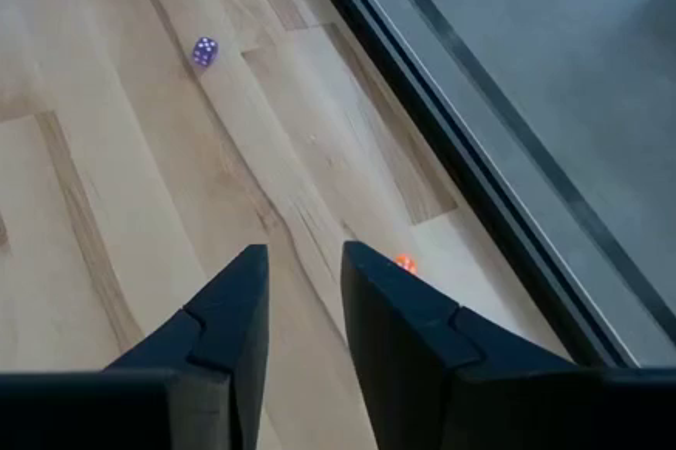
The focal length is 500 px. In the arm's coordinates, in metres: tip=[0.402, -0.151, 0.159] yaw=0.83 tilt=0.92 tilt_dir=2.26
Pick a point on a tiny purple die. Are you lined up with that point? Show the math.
Tiny purple die: pixel (204, 50)
Going straight down, the gripper lands at: (228, 396)
Offset right in the image: about -0.027 m
Offset up in the image: about 0.213 m
Image right, in the arm's axes = (cos(yaw), sin(yaw)) = (cos(0.83), sin(0.83)) = (0.675, 0.738)
Image up, in the arm's axes = (-sin(yaw), cos(yaw)) = (-0.738, 0.675)
Move = offset right * image right + offset up * image up = -0.027 * (0.675, 0.738) + 0.213 * (-0.738, 0.675) = (-0.175, 0.124) m
Goal = tip + move = (0.402, -0.151) + (-0.175, 0.124) = (0.227, -0.027) m
Length of the move = sqrt((-0.175)^2 + 0.124^2) = 0.214 m
Lined up (within 0.02 m)? 0.214 >= 0.02, so no
